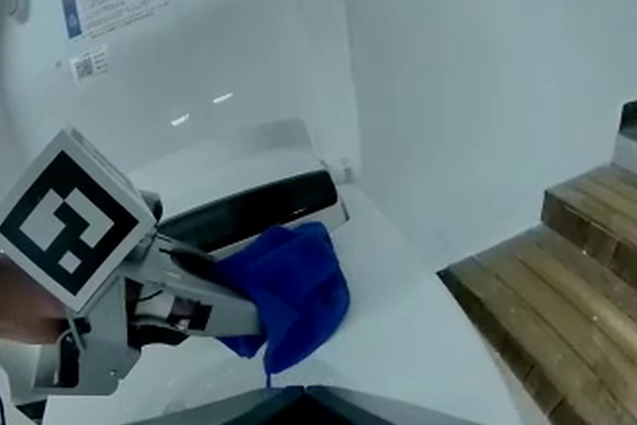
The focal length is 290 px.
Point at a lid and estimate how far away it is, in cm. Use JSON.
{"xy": [153, 2], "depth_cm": 26.0}
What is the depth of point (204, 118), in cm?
31.5
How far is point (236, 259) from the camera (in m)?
0.213
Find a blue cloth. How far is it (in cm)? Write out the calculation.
Location: (289, 271)
Edge pixels: (247, 245), (317, 349)
Size in the image = √((317 − 247)² + (349 − 245)²) = 125 px
Real size ≈ 9.6 cm
Distance = focal length × real size ÷ size in the image = 290 × 9.6 ÷ 125 = 22.3 cm
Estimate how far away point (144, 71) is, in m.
0.285
